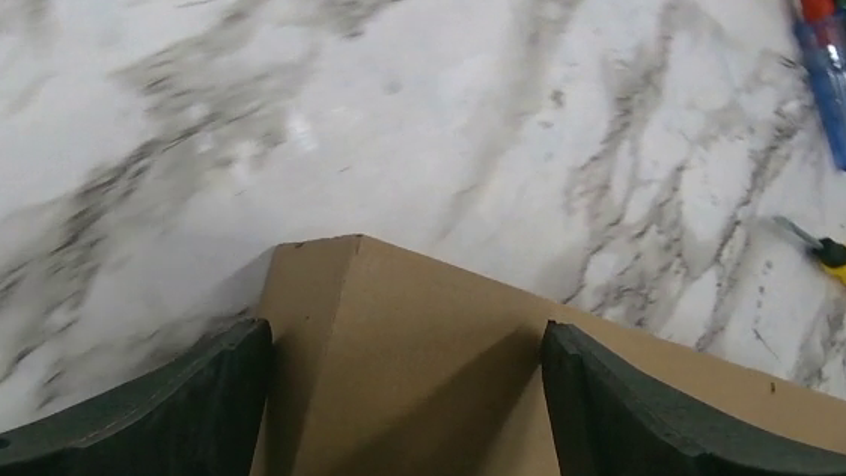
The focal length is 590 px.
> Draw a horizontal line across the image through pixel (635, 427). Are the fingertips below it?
No
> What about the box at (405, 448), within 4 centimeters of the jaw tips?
Yes
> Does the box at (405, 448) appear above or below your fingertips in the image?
Below
